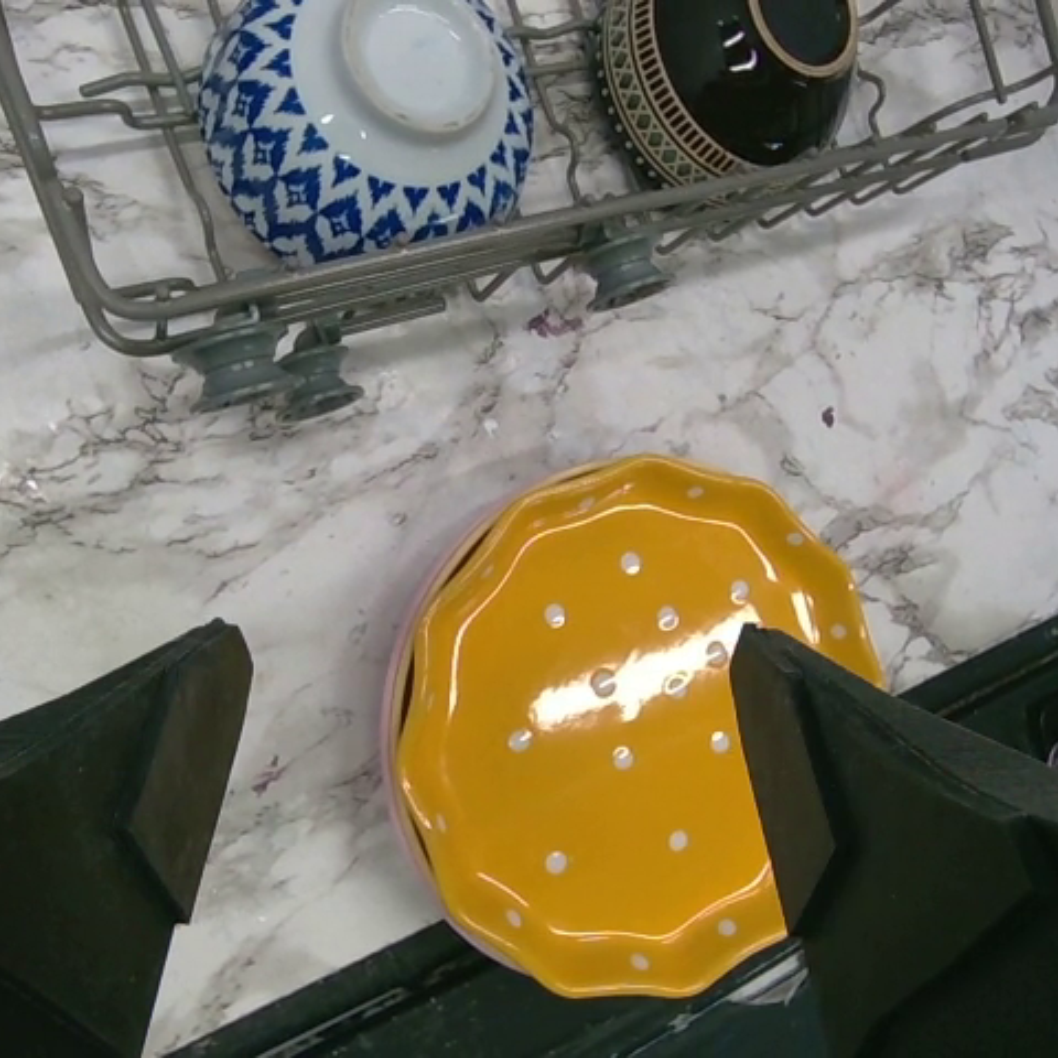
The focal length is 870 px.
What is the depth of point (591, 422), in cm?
35.7
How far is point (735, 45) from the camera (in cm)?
30.9
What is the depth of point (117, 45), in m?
0.29
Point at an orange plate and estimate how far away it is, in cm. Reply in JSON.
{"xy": [571, 765], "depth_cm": 31.6}
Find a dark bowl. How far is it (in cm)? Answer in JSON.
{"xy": [719, 87], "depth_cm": 31.6}
